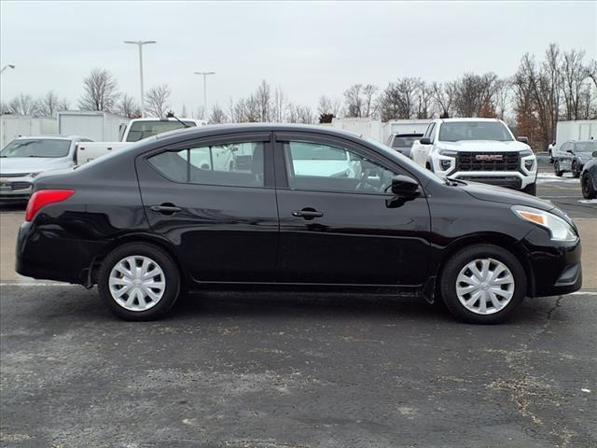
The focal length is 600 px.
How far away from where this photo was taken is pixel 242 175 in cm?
498

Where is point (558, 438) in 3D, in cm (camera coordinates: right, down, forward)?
(133, 110, 307)

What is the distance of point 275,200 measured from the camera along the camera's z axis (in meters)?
4.87

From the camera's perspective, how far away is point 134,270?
4.93 metres

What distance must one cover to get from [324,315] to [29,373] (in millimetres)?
2372

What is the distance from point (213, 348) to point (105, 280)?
1.18 m

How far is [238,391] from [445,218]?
2.19 m

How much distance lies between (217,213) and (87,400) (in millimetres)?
1841

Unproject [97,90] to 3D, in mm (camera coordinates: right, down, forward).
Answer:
(-25202, -16782, 75188)

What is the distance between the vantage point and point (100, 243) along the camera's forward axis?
4.92m

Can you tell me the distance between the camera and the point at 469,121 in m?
12.7

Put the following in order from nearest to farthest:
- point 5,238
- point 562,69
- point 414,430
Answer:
point 414,430
point 5,238
point 562,69

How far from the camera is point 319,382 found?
12.5 feet

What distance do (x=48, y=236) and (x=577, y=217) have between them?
32.2ft

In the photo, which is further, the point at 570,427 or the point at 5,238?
the point at 5,238

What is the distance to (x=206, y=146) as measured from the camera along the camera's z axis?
16.6 ft

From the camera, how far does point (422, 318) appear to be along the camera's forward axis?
5.11 meters

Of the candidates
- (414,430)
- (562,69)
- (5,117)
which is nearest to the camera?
(414,430)

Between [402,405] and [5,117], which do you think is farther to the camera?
[5,117]

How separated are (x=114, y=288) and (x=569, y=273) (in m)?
3.73

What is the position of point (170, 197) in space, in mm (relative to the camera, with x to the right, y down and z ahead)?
(-1050, -218, 4910)

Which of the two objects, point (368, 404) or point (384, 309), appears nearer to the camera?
point (368, 404)

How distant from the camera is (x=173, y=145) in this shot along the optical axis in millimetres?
5047
